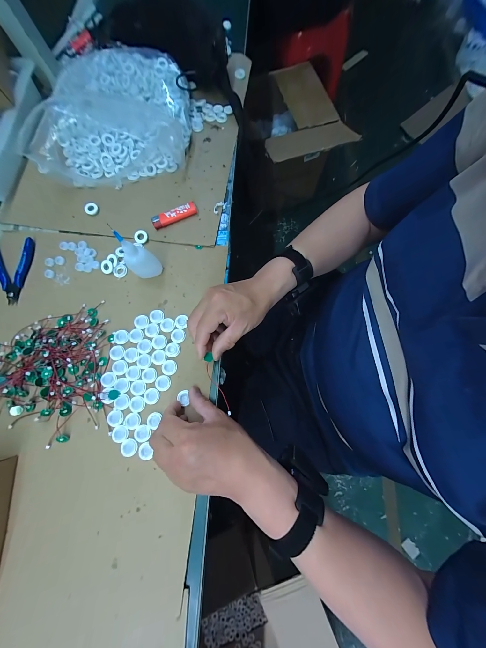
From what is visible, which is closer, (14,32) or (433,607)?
(433,607)

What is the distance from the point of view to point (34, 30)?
421 mm

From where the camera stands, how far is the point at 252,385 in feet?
1.62

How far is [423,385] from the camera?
236 mm

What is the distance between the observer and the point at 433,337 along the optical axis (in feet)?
0.72

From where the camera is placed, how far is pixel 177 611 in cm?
26.5

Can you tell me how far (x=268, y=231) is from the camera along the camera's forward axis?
3.971 ft

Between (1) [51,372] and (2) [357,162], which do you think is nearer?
(1) [51,372]

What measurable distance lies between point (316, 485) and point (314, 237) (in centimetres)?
35.8

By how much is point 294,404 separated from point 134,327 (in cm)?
32.4

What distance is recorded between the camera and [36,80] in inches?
18.93

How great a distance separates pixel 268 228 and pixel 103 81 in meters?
0.89

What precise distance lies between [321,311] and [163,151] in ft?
1.36

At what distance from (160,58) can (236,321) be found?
56.2cm

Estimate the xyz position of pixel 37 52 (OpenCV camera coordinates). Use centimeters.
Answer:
(-41.2, -54.4, 44.0)

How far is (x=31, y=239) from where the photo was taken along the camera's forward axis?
1.268 feet

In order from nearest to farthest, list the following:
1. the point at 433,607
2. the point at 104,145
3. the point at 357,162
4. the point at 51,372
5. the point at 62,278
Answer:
the point at 433,607 → the point at 51,372 → the point at 62,278 → the point at 104,145 → the point at 357,162

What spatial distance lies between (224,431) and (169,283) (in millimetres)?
248

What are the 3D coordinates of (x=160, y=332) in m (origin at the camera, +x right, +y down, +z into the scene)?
(-0.132, 0.014, 0.353)

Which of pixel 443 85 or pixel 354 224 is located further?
pixel 443 85

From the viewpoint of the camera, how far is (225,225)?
39.9 centimetres

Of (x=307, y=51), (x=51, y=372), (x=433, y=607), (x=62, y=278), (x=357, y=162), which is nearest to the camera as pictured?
(x=433, y=607)

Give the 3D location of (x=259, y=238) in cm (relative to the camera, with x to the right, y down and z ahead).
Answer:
(8.8, -46.9, 120.3)
